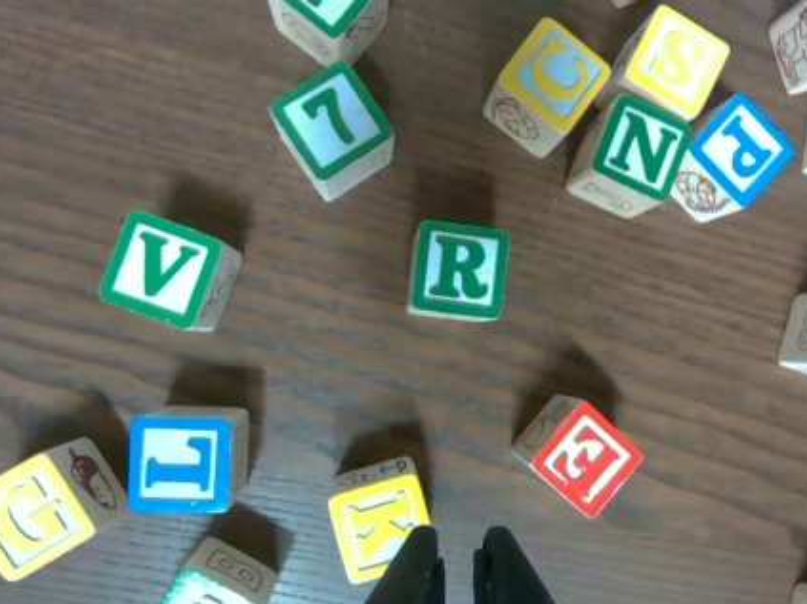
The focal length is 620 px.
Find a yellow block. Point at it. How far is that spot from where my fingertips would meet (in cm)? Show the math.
Where the fingertips would meet: at (448, 562), depth ≈ 9.5 cm
Yellow block: at (23, 515), depth ≈ 18.6 cm
Forward = object depth − fingertip depth = 18.6 − 9.5 = 9.1 cm
Right of the fingertips ≈ -13.0 cm
Down from the fingertips ≈ 1.9 cm
Distance = √(forward² + right² + down²) = √(9.1² + (-13.0)² + 1.9²) = 16.0 cm
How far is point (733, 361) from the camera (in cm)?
24.8
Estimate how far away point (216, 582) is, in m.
0.195
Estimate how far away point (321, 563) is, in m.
0.228
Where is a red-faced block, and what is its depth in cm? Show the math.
Location: (575, 448)
Edges: (551, 485), (605, 420)
Size in the image = √((605 − 551)² + (485 − 420)²) = 85 px
True size ≈ 2.8 cm
Depth = focal length × true size / size in the image = 620 × 2.8 / 85 = 20.4 cm
